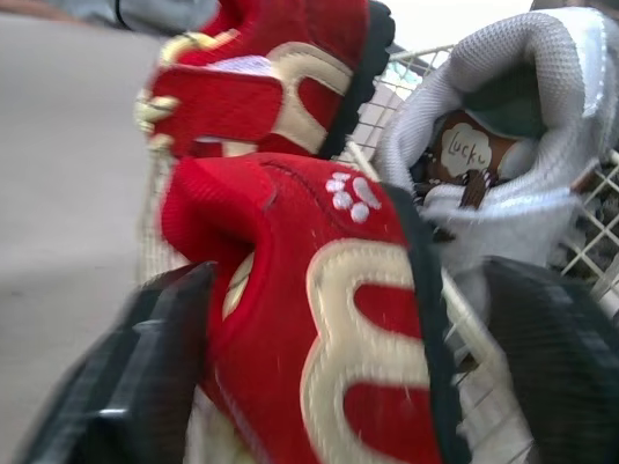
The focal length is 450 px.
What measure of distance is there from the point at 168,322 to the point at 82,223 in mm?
218

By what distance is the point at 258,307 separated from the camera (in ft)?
0.29

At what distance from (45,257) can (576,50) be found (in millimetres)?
250

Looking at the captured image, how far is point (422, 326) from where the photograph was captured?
0.341 ft

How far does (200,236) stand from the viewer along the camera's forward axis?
0.367 ft

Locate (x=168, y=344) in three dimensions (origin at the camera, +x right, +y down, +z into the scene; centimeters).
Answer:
(-2.3, 1.8, 7.4)

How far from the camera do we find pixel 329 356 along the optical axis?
0.09 metres

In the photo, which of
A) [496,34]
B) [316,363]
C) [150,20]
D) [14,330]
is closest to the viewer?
[316,363]

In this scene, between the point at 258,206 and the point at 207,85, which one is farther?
the point at 207,85

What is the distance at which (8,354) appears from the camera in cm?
19.5

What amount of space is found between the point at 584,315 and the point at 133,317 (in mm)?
74

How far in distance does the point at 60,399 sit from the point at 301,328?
0.04m

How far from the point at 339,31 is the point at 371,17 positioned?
0.01 m

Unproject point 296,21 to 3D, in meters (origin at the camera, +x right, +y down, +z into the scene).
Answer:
(-0.004, -0.067, 0.142)

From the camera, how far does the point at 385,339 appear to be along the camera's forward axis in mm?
98

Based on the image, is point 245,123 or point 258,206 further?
point 245,123

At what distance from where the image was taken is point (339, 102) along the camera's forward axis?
0.16 m

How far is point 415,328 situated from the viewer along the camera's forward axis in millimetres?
103

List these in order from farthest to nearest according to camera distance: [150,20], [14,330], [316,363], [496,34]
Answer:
[150,20] → [14,330] → [496,34] → [316,363]

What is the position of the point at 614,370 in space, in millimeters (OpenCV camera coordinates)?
(42, 19, 63)

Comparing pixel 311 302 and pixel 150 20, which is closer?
pixel 311 302

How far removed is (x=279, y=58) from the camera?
14.3cm

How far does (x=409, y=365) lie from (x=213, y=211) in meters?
0.06
